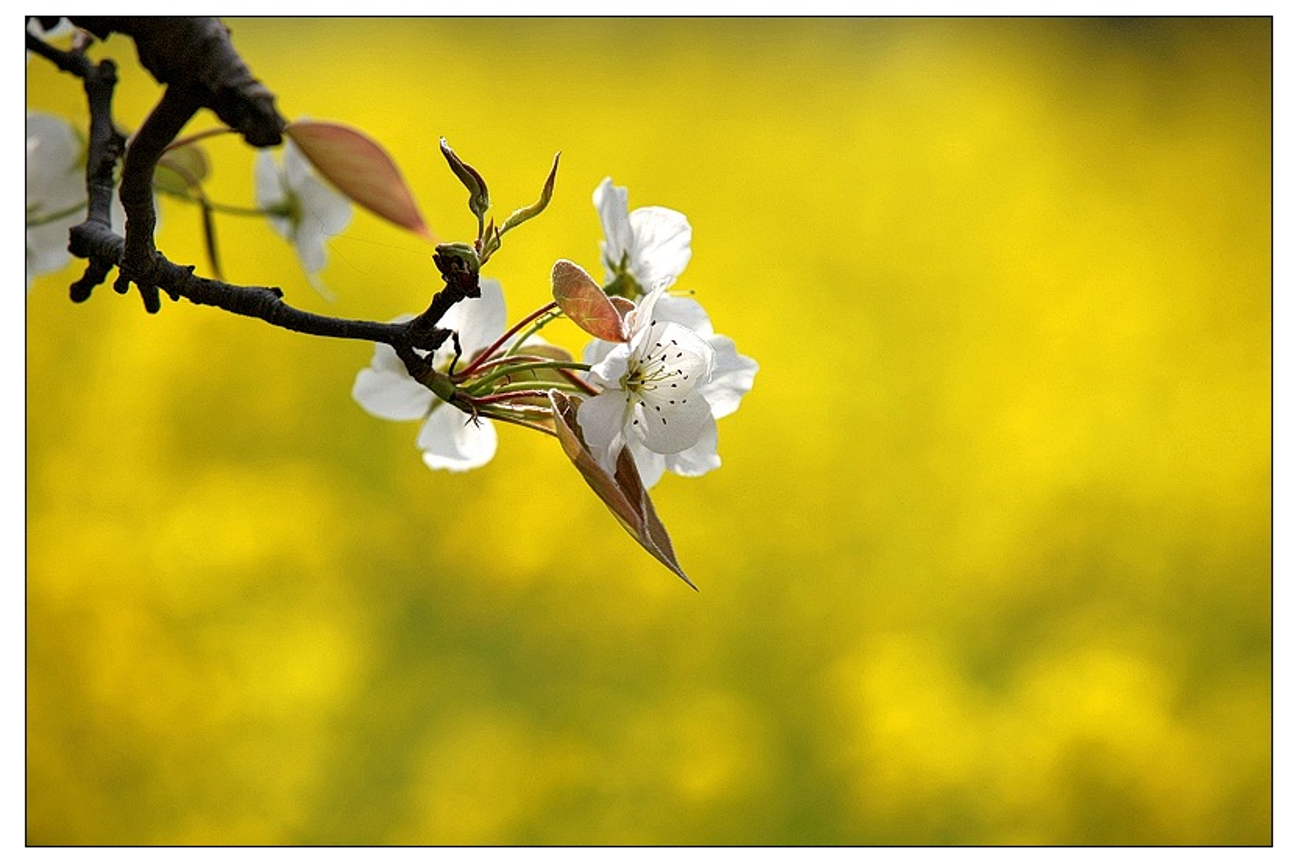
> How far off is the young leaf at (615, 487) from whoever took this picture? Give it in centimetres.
Roughly 30.4 cm.
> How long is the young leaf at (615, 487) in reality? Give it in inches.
Roughly 1.7 in.
